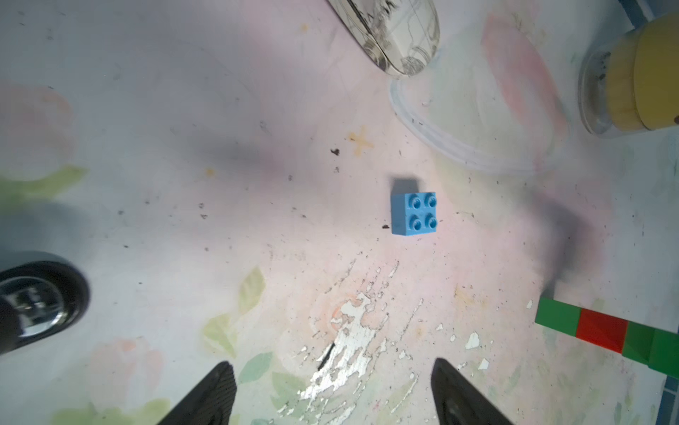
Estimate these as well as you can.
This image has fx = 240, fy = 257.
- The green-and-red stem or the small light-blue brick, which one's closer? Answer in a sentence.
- Comparing how far the small light-blue brick and the green-and-red stem are from the camera, the nearer is the small light-blue brick.
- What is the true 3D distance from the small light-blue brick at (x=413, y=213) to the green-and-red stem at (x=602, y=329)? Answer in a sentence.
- A straight line from the small light-blue brick to the green-and-red stem would be 241 mm long.
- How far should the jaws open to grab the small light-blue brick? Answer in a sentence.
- The real width of the small light-blue brick is roughly 38 mm.
